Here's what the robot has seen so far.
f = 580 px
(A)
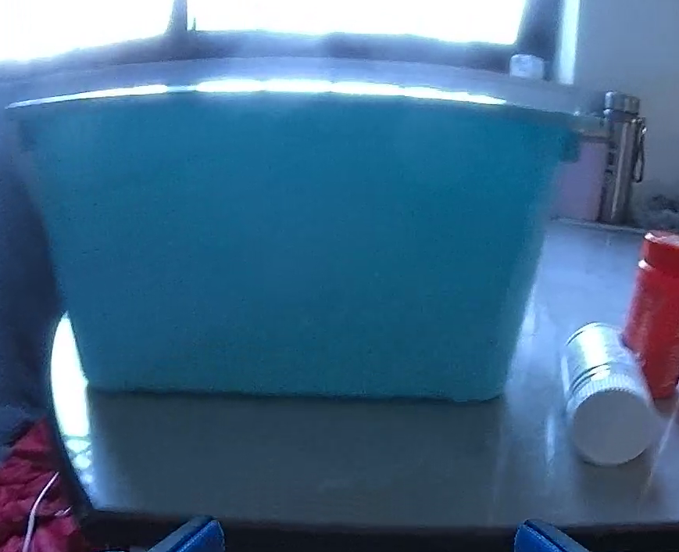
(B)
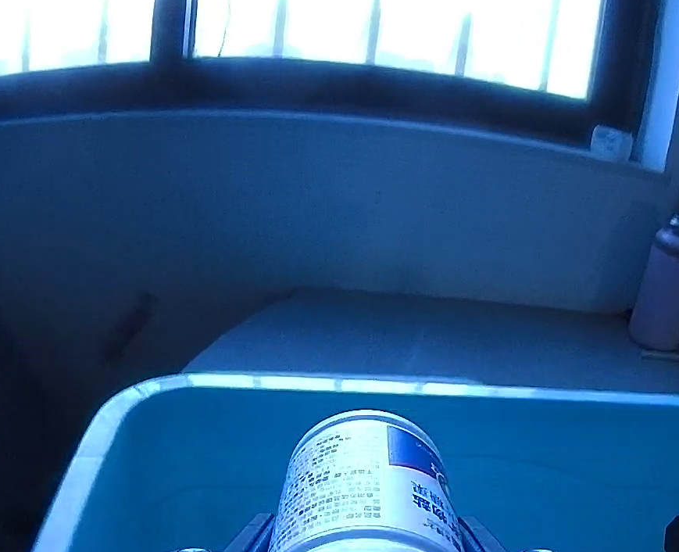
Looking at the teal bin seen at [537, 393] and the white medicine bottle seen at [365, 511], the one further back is the teal bin.
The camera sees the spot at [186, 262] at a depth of 815 millimetres.
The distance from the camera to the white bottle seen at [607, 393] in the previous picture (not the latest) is 276 millimetres.
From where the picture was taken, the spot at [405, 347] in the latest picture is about 710 millimetres away.
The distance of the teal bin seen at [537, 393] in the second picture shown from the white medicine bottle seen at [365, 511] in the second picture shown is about 195 millimetres.
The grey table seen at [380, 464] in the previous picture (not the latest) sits 286 millimetres from the camera.
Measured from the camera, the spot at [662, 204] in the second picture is 802 millimetres away.
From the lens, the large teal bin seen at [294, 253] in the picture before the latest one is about 309 millimetres away.
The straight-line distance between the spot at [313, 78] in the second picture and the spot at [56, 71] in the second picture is 404 millimetres.
